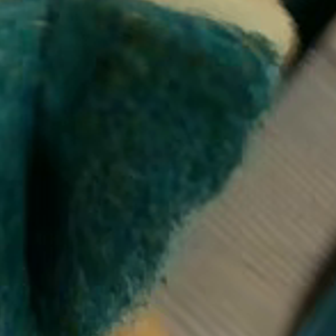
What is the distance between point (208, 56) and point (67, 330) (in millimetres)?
32

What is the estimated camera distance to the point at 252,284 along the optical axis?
377 millimetres

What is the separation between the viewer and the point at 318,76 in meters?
0.365

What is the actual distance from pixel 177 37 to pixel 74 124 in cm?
1.3

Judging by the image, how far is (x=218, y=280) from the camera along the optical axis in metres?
0.371

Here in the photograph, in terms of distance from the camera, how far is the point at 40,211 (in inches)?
3.01

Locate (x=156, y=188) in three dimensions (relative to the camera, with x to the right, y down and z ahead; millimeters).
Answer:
(-1, 2, 76)

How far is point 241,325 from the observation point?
0.379 meters

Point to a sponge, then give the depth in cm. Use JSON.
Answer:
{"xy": [35, 149], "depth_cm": 7.4}

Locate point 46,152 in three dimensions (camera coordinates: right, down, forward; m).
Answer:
(-0.012, -0.002, 0.074)

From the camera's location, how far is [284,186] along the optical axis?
37.1 cm

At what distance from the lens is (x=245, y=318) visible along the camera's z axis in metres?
0.379

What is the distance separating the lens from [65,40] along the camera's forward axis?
7.1cm
